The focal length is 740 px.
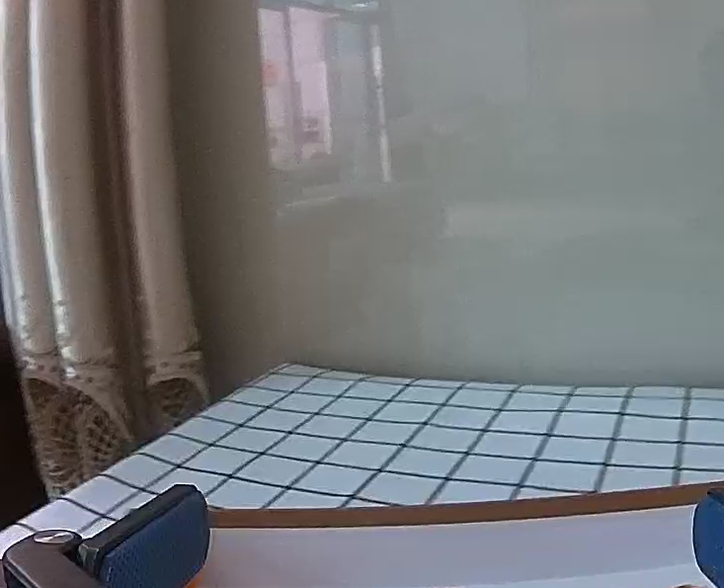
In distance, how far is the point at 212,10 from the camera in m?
0.70

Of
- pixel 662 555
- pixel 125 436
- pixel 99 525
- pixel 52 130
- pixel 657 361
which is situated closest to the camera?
pixel 662 555

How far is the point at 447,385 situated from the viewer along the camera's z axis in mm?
626

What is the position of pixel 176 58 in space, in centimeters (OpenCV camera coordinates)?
(-19.9, -24.4, 73.3)

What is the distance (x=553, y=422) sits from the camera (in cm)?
52.3

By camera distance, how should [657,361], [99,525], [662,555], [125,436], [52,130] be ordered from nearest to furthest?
[662,555]
[99,525]
[657,361]
[52,130]
[125,436]

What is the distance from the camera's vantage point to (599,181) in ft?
1.87

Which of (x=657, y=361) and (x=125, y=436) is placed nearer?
(x=657, y=361)

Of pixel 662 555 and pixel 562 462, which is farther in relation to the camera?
pixel 562 462

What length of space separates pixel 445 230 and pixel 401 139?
0.293 ft

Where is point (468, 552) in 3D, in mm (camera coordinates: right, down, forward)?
(48, 120, 326)

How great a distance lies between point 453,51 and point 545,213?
0.523 feet

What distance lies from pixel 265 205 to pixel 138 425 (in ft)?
0.82

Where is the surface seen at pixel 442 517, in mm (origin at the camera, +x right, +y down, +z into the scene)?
(36, 102, 327)

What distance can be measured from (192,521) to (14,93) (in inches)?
25.18

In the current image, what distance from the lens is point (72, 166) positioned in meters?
0.65

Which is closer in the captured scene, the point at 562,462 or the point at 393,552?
the point at 393,552

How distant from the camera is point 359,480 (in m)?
0.46

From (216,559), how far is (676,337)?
1.336 feet

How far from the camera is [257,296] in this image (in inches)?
29.16

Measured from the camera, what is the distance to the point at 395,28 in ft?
2.04

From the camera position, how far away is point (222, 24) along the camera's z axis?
70.0 cm

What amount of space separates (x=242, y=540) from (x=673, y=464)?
0.885 feet
